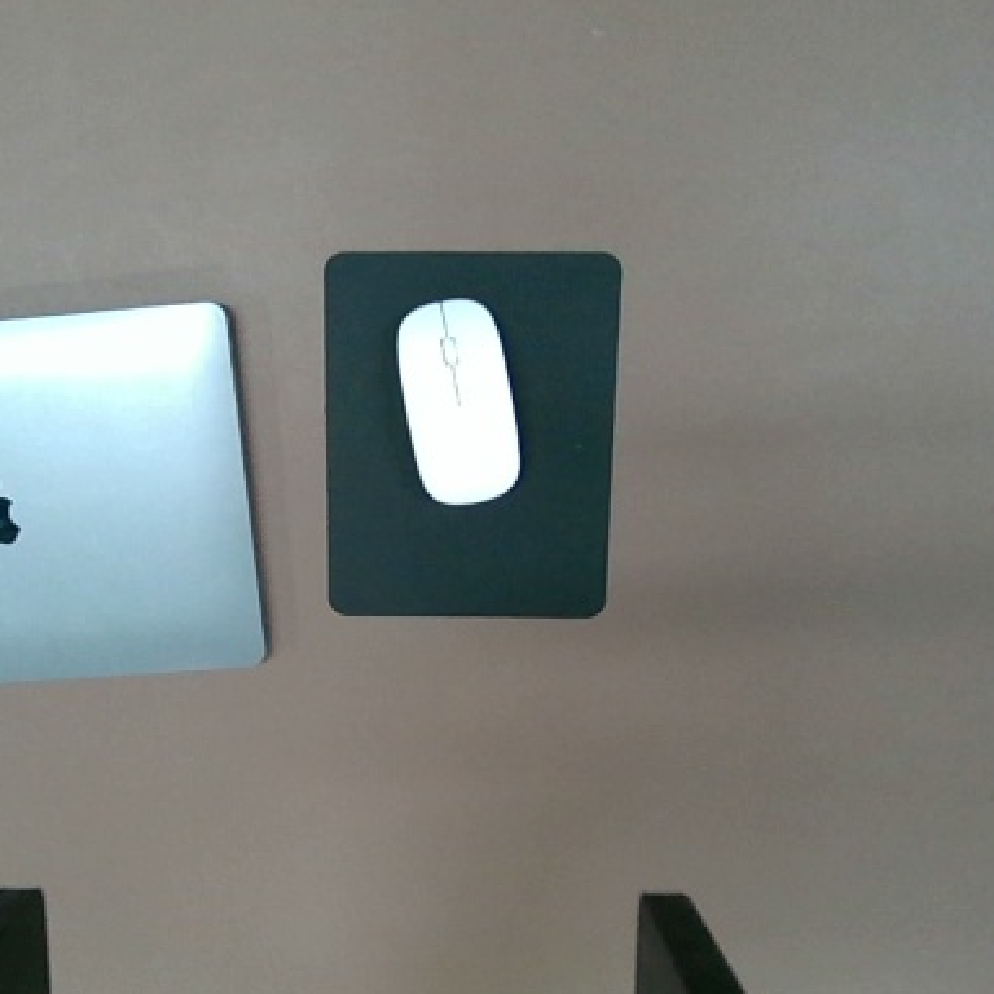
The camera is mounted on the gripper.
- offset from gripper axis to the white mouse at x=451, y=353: Right 3.5 cm, up 14.2 cm
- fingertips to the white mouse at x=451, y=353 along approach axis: 38.7 cm
